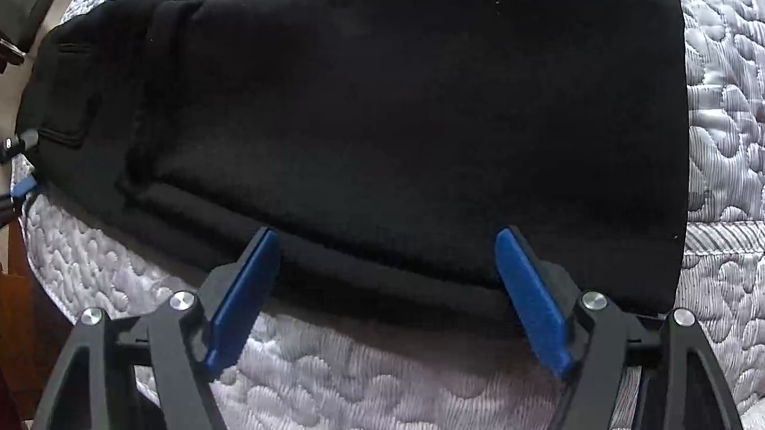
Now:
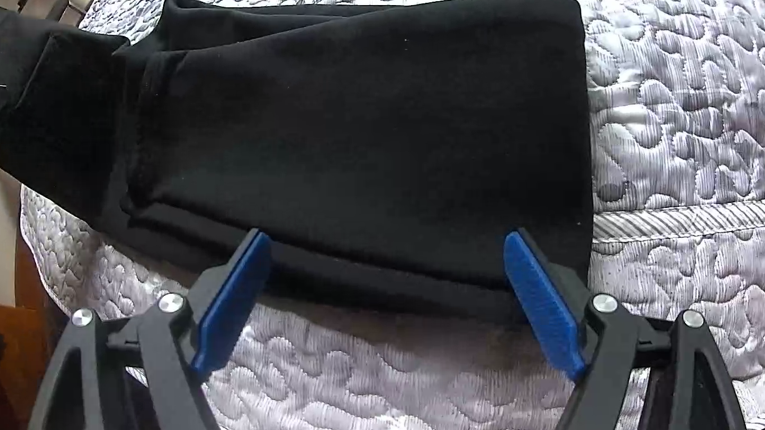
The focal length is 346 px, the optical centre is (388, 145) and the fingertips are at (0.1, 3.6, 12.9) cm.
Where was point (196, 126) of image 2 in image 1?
[209, 92]
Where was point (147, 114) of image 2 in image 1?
[152, 75]
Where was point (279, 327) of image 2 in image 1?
[313, 344]
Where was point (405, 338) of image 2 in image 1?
[468, 361]
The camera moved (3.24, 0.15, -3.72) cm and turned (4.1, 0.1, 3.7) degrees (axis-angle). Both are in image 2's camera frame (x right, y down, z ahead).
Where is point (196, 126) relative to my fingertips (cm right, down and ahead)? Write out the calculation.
Match in image 1: (209, 92)
Lens distortion: too large to triangulate
Depth: about 20.7 cm
Right of the camera: about -13.0 cm
Down from the camera: about -1.3 cm
From the fingertips = (right, down, depth) - fingertips = (-13.0, -1.3, 20.7) - (0.1, 3.6, 12.9) = (-13.1, -4.9, 7.8) cm
Between the fingers? no
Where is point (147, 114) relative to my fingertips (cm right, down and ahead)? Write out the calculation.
Match in image 1: (152, 75)
Lens distortion: too large to triangulate
Depth: about 21.6 cm
Right of the camera: about -18.4 cm
Down from the camera: about -2.4 cm
From the fingertips = (right, down, depth) - fingertips = (-18.4, -2.4, 21.6) - (0.1, 3.6, 12.9) = (-18.5, -6.0, 8.7) cm
Between the fingers? no
